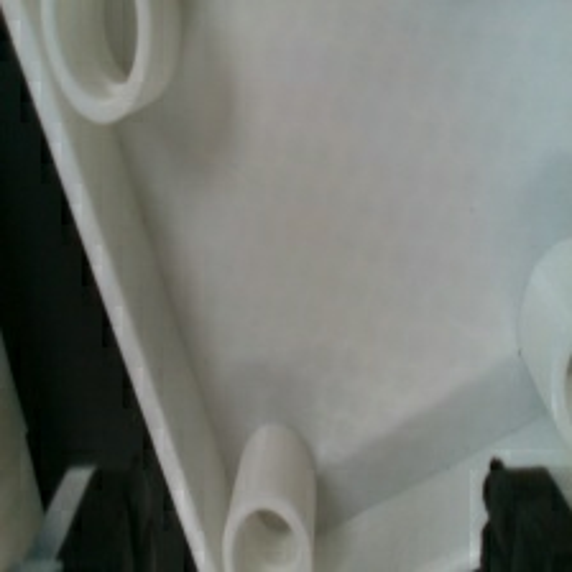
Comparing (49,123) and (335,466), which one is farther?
(335,466)

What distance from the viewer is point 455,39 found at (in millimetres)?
132

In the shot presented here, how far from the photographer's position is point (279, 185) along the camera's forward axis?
14.6 cm

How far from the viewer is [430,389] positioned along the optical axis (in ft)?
0.51

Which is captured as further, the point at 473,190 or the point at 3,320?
the point at 3,320

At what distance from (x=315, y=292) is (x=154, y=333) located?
0.06 meters

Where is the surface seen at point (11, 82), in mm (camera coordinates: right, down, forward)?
(-104, -42, 150)

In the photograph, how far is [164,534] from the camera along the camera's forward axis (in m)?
0.18

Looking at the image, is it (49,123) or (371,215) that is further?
(371,215)

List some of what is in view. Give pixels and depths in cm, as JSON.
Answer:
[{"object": "tabletop", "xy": [340, 215], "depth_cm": 14.6}, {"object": "round corner post", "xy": [266, 501], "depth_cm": 14.0}]

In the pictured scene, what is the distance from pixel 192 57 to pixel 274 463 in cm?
8.7

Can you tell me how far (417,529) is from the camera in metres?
0.15

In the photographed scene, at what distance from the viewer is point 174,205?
151 millimetres

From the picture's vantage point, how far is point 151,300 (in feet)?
0.48

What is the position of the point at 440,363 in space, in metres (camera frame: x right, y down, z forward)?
(0.057, 0.017, 0.152)

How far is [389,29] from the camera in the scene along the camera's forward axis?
13.3 centimetres

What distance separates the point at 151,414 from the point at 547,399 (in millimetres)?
128

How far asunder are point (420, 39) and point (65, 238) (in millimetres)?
139
